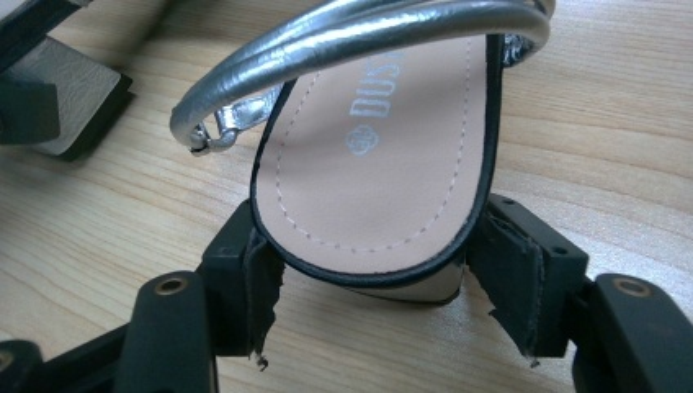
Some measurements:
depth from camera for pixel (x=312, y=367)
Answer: 0.111 meters.
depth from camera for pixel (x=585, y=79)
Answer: 0.131 meters.
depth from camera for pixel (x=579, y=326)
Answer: 0.064 meters.
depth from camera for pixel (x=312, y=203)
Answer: 0.075 meters.
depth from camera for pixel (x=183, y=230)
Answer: 0.142 meters.
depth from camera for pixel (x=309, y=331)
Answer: 0.116 meters.
